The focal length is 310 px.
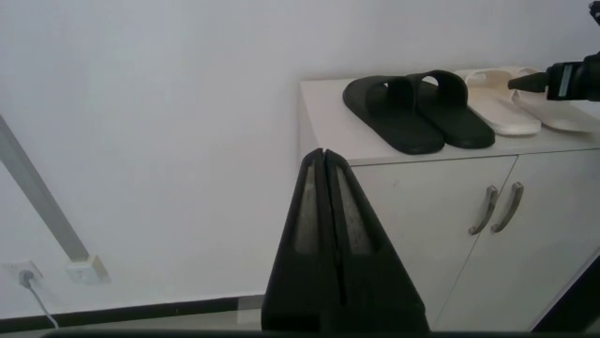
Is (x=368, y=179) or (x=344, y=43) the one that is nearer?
(x=368, y=179)

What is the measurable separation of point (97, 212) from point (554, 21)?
90.8cm

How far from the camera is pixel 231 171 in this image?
59.3 cm

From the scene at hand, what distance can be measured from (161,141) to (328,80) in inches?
12.23

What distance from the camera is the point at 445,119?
1.152ft

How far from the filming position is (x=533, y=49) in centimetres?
53.9

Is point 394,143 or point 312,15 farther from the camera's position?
point 312,15

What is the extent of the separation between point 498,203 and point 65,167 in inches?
27.15

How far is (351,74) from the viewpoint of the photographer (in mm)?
519

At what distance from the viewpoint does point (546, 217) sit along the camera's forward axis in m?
0.406

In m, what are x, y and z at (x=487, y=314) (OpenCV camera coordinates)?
(0.337, 0.255, 0.547)

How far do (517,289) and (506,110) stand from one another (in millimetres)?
322

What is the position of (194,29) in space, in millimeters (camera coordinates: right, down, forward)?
(-155, -210, 448)

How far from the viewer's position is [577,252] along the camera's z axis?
1.527 ft

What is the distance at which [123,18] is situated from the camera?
1.405 feet

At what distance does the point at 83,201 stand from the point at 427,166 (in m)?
0.618

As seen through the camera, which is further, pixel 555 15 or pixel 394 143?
pixel 555 15

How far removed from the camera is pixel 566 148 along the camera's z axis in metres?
0.344

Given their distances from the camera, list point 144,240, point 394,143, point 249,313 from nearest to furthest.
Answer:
point 394,143 → point 144,240 → point 249,313

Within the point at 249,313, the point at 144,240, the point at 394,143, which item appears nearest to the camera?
the point at 394,143

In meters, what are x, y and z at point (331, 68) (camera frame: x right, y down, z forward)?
(0.052, -0.173, 0.508)

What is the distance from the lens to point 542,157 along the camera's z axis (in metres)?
0.343

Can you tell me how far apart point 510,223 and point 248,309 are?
680mm
